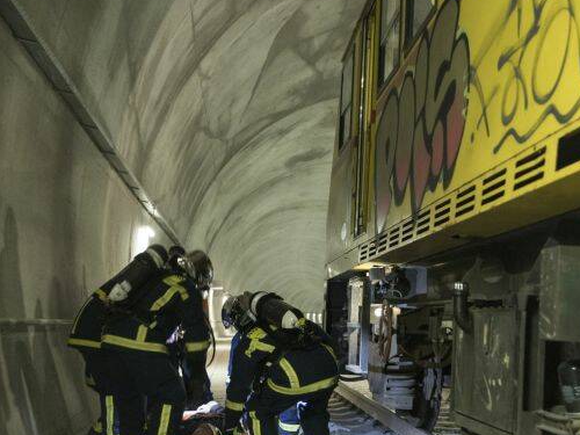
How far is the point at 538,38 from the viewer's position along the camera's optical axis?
3265 mm

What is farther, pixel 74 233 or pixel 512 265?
pixel 74 233

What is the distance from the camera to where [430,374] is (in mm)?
6554

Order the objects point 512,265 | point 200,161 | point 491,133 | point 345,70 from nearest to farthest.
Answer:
1. point 491,133
2. point 512,265
3. point 345,70
4. point 200,161

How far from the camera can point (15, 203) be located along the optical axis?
17.5 feet

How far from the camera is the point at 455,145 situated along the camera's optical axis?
430 centimetres

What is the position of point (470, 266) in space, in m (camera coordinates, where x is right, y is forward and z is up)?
(1.37, 5.45, -0.37)

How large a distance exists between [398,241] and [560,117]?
105 inches

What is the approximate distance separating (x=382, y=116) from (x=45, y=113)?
2.94 m

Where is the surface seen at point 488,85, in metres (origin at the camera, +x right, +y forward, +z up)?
(1.05, 3.81, 0.70)

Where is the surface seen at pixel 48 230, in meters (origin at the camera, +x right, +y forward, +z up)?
(-2.10, 6.26, -0.11)

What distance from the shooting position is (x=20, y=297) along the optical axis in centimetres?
547

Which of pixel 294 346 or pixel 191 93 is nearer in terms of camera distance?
pixel 294 346

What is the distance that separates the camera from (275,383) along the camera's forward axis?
204 inches

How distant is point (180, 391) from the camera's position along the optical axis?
5.43 m

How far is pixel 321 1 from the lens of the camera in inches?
481

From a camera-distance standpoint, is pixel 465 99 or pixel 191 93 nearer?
pixel 465 99

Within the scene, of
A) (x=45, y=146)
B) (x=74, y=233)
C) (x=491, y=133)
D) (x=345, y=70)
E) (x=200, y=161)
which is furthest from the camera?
(x=200, y=161)

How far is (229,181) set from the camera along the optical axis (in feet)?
56.9

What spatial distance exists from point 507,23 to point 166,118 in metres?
7.28

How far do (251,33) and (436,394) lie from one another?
6.88 m

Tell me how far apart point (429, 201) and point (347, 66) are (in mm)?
4726

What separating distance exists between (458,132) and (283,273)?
2841cm
